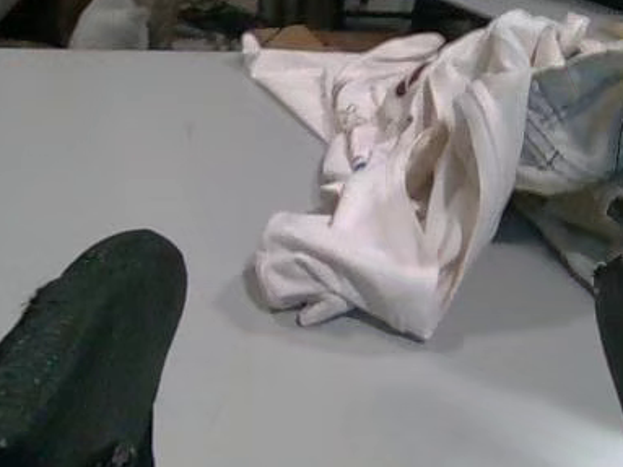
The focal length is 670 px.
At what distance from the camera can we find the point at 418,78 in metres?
0.575

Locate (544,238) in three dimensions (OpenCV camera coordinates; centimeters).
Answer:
(16.8, 0.4, 47.2)

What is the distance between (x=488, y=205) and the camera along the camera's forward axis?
0.369 metres

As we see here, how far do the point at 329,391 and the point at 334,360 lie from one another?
23 mm

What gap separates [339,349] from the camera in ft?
1.164

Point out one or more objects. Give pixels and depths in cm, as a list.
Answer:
- white garment (431, 191): 42.3 cm

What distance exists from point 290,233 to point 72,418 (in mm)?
317

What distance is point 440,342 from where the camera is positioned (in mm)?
363

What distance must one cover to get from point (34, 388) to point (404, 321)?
311mm

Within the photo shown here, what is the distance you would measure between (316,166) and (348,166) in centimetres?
4.2

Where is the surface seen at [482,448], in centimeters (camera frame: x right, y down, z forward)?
(7.7, 9.7, 29.7)

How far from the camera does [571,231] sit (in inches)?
16.41

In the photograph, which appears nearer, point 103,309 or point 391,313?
point 103,309

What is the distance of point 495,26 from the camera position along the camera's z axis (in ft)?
1.589

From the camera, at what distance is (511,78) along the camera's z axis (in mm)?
367

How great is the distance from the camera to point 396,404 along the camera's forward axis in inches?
12.59

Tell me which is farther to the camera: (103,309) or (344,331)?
(344,331)
